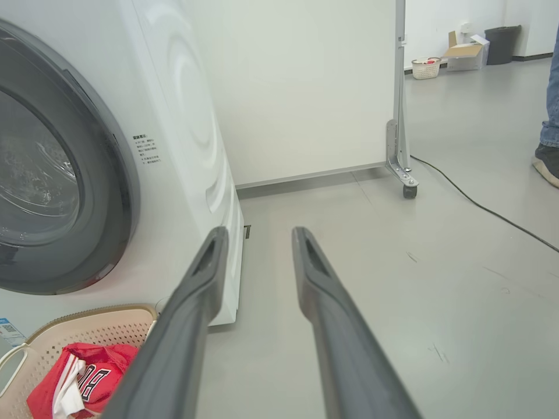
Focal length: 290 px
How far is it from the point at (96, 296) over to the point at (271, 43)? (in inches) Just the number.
35.3

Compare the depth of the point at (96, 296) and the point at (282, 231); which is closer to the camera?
point at (96, 296)

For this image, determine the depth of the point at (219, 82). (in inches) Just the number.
39.3

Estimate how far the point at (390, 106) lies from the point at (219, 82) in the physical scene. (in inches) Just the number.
23.9

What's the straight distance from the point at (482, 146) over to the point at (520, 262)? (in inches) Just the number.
31.1

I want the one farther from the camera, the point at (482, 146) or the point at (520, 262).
point at (482, 146)

